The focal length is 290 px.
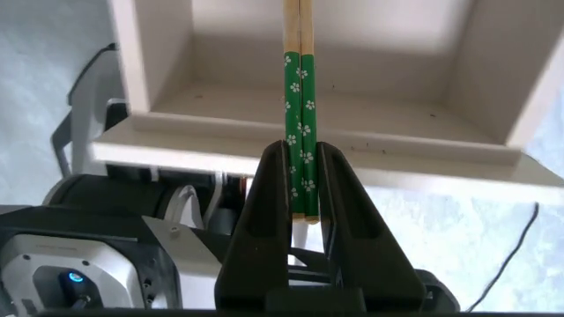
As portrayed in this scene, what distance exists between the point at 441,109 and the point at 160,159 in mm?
309

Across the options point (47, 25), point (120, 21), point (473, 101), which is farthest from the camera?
point (47, 25)

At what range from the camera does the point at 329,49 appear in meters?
0.337

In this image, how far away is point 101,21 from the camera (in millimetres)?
676

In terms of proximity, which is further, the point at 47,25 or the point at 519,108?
the point at 47,25

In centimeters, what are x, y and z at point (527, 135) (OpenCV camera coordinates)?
(20.7, -1.9, 24.0)

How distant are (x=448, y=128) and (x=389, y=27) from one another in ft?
0.424

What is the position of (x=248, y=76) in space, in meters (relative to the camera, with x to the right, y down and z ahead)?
(-0.040, -0.102, 0.360)

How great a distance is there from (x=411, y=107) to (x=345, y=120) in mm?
102

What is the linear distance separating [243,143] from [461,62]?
26.0 centimetres

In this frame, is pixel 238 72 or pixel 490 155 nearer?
pixel 490 155

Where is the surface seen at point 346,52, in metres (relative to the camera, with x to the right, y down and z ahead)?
(0.077, -0.124, 0.338)

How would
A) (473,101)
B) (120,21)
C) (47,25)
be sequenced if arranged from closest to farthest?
(120,21) < (473,101) < (47,25)

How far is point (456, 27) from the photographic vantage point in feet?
1.022

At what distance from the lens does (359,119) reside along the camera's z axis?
0.292m

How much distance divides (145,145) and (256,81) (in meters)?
0.174

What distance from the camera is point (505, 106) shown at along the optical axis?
0.818ft

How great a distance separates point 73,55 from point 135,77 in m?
0.668

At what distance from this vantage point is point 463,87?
1.019 feet

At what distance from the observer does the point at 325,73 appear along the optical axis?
35.2 cm

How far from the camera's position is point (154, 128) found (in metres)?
0.254

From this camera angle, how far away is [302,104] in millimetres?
125

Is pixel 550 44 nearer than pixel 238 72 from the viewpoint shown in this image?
Yes
